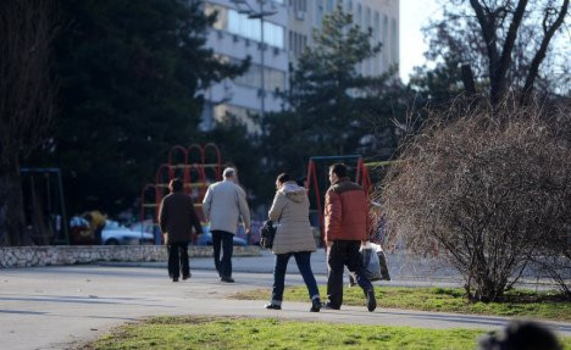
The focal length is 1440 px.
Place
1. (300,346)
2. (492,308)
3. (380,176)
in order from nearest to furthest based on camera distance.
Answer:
(300,346), (492,308), (380,176)

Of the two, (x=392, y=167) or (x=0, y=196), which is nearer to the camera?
(x=392, y=167)

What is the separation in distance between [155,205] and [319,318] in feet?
78.1

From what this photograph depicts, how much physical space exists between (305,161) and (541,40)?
35.8 meters

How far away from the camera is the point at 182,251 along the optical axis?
74.0ft

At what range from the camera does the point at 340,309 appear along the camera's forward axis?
53.4ft

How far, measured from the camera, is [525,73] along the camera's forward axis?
37188 millimetres

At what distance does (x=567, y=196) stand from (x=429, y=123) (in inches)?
85.6

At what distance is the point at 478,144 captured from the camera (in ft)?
53.5

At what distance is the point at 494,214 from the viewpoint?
1612 centimetres

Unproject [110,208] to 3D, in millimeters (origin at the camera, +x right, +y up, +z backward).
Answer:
(-6440, -1246, -52938)

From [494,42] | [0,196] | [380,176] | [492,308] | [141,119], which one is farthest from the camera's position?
[141,119]

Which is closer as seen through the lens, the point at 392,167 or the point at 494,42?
the point at 392,167

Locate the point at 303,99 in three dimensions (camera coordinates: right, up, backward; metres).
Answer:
(0.97, 4.01, -76.19)

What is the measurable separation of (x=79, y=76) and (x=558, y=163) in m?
32.2

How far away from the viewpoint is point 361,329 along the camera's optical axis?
1289 cm

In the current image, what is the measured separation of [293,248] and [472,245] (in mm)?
2042

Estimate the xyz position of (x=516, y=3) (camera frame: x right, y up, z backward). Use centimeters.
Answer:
(495, 367, -3083)

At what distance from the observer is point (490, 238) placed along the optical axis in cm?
1638

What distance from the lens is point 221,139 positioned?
188ft

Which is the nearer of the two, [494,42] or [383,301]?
[383,301]

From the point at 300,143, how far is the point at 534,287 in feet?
164

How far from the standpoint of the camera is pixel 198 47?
5872 centimetres
